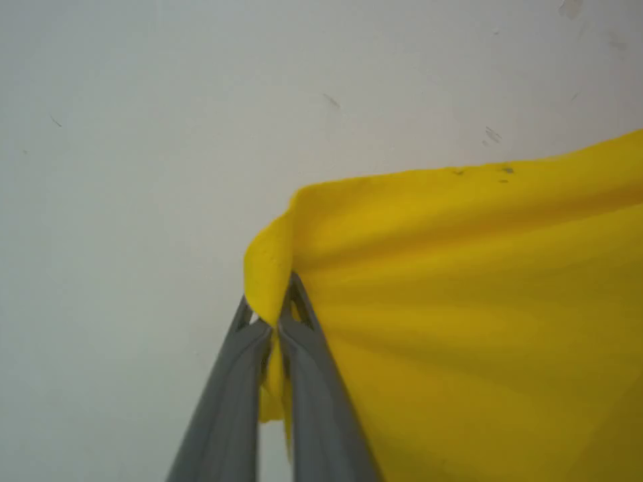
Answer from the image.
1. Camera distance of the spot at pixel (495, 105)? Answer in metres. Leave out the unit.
0.245
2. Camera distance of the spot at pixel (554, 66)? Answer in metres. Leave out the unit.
0.251
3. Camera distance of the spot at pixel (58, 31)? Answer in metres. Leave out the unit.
0.226
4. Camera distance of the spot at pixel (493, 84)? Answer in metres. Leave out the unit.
0.245
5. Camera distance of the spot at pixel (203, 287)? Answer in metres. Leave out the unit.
0.237
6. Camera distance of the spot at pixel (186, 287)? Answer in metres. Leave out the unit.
0.235
